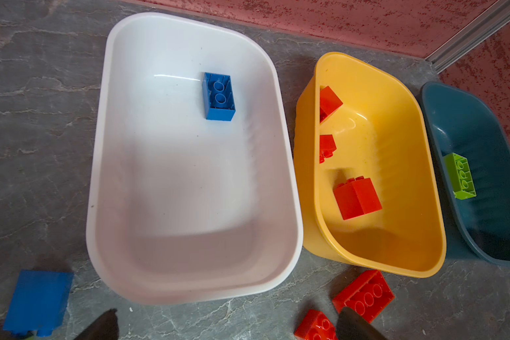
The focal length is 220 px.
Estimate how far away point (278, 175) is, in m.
0.22
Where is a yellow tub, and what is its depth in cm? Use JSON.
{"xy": [393, 240], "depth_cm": 28.0}
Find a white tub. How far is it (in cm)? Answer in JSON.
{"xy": [194, 229], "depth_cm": 22.7}
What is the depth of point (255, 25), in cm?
36.0
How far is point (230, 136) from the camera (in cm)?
27.1
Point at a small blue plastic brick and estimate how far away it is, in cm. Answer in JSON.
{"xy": [42, 288], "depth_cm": 16.8}
